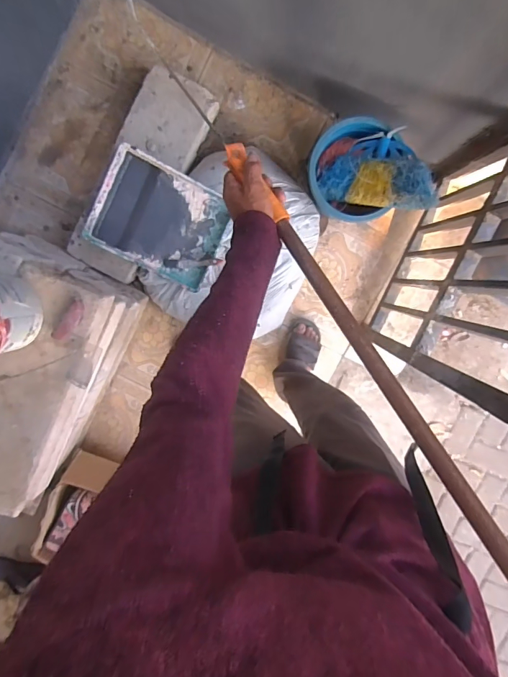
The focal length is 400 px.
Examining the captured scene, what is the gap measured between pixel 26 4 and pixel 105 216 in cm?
55.3

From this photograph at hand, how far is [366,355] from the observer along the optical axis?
18.02 inches

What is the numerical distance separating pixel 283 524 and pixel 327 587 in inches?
6.72

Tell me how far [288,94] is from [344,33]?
390 millimetres

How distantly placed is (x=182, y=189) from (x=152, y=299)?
0.36 m

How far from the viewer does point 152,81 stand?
1.12 metres

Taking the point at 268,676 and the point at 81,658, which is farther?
the point at 268,676

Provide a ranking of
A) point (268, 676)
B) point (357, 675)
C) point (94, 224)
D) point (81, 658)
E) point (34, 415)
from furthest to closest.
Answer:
1. point (94, 224)
2. point (34, 415)
3. point (357, 675)
4. point (268, 676)
5. point (81, 658)

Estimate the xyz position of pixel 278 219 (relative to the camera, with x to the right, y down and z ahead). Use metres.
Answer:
(0.031, -0.154, 0.520)

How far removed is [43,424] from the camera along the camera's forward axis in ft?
3.13

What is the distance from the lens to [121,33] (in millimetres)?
1221

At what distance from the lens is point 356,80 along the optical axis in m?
1.01

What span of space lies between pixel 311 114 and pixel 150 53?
529 mm

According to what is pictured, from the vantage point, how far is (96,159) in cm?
128.0

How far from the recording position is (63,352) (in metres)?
0.94

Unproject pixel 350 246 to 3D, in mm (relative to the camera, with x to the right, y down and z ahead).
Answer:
(310, -299, 1304)

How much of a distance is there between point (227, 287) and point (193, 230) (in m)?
0.80

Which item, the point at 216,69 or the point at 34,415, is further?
the point at 216,69

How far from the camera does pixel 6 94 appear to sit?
1117mm

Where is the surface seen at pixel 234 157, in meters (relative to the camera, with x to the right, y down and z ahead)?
(-0.027, -0.250, 0.554)

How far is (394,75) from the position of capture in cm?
92.7

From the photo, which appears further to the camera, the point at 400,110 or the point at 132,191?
the point at 132,191

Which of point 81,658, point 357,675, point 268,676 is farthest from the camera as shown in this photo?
point 357,675
